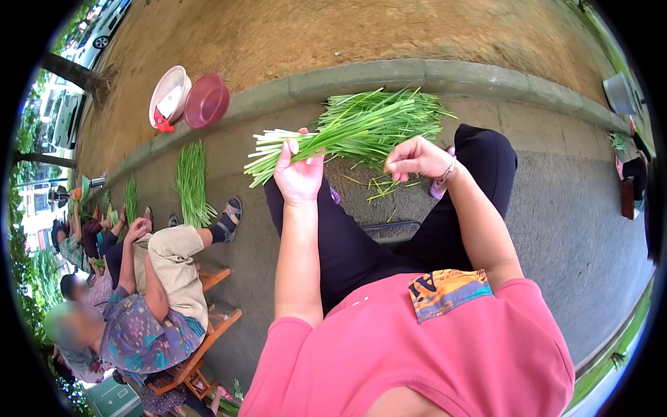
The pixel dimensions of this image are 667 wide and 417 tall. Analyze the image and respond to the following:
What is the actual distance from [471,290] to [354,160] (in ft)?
2.27

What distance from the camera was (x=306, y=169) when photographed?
36.5cm

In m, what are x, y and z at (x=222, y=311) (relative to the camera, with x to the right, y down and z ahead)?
(-0.670, 0.595, 1.046)

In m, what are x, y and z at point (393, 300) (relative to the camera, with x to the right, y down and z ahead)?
(0.080, 0.122, 0.269)

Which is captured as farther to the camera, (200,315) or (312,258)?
(200,315)

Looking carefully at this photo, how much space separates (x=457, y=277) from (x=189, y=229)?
837 mm

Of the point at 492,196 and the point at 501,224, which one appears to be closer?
the point at 501,224

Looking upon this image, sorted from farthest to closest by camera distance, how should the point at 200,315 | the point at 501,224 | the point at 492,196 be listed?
the point at 200,315 → the point at 492,196 → the point at 501,224

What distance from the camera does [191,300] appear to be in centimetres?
61.9

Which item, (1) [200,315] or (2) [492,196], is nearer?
(2) [492,196]

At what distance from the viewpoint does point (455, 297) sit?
0.21 meters

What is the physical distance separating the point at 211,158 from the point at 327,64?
2.421 feet

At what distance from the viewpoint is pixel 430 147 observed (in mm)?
307

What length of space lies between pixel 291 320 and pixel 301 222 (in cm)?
15.7

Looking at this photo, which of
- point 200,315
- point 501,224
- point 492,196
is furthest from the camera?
point 200,315

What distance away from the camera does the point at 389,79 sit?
2.048 feet

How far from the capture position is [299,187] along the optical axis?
0.35 m

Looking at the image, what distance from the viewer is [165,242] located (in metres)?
0.59

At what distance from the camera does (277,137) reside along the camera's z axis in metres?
0.36

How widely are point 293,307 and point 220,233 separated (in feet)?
2.43

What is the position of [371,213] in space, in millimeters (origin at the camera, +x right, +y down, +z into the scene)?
(139, 9, 828)

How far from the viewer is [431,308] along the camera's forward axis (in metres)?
0.22

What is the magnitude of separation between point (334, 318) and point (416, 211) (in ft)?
2.02
